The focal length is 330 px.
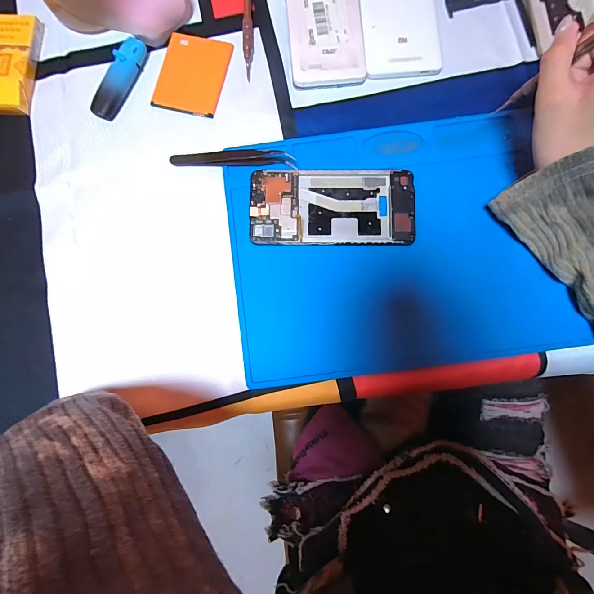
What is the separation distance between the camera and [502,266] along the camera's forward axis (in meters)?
0.307

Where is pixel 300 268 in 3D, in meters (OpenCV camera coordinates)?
(0.003, -0.025, 0.307)

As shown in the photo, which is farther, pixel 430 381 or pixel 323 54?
pixel 323 54

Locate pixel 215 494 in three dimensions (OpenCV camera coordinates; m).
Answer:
(-0.250, 0.606, 0.974)

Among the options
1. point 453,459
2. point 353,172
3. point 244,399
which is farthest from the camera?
point 453,459

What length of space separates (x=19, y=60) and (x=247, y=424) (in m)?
0.949

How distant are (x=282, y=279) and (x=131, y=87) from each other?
24.6cm

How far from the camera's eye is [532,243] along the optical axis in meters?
0.293

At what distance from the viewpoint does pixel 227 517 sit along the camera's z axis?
0.959 m

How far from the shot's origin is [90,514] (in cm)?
10.4

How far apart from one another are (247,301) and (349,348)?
102mm

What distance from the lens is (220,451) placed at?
3.298 feet

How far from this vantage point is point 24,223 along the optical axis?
31.4 centimetres

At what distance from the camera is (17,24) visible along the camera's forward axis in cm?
34.4

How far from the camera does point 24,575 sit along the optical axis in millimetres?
80

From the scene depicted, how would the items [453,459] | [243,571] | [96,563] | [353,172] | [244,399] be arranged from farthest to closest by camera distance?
[243,571], [453,459], [353,172], [244,399], [96,563]

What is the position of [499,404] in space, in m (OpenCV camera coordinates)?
(0.270, 0.144, 0.435)

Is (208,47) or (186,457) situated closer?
(208,47)

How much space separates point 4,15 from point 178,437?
3.156ft

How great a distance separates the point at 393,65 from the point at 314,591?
535 mm

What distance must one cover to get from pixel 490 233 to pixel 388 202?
0.098m

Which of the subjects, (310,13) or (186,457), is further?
(186,457)

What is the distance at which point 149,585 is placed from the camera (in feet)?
0.285
